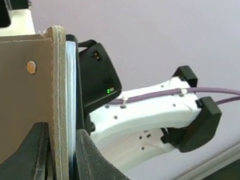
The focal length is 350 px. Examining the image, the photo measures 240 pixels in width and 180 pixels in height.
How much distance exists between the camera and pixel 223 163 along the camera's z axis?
3.058 feet

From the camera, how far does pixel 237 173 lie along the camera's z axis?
2822 mm

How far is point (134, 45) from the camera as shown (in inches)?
34.43

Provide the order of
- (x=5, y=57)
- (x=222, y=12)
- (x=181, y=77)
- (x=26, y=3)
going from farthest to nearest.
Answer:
(x=222, y=12) → (x=181, y=77) → (x=26, y=3) → (x=5, y=57)

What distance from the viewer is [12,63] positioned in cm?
14.0

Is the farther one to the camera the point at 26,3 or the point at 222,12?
the point at 222,12

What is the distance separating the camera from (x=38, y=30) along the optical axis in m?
0.89

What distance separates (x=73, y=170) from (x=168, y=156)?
34.10 inches

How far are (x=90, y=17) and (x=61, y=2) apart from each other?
3.32 inches

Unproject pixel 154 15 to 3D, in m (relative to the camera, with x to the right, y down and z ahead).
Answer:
(0.080, -0.178, 0.849)

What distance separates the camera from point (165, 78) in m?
0.89

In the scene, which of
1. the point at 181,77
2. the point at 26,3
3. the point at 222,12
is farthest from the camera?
the point at 222,12

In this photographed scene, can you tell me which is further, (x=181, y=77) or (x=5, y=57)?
(x=181, y=77)

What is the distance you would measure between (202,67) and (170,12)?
0.16 meters

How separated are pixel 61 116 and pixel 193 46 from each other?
0.78 meters

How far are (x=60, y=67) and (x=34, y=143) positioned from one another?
2.6cm

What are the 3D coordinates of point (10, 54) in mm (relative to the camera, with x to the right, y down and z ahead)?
(-46, -15, 140)

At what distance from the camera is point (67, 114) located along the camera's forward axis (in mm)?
111

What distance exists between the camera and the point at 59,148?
0.11 meters

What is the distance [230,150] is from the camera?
0.92 m

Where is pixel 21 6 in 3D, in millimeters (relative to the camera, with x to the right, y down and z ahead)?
(-85, -71, 286)

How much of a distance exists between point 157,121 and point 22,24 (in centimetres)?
25.5
